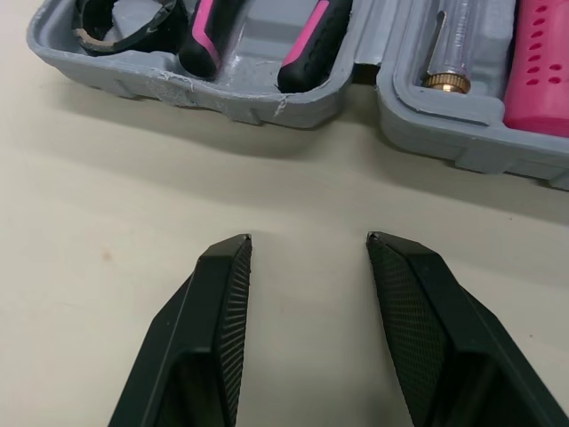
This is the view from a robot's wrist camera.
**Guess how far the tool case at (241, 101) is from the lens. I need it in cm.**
10.2 cm.

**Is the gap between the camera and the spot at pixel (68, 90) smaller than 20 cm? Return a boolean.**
True

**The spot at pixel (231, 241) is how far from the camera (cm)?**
9.3 cm.

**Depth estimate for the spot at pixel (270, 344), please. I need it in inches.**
3.8 in.

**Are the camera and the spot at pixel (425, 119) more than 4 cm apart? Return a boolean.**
True

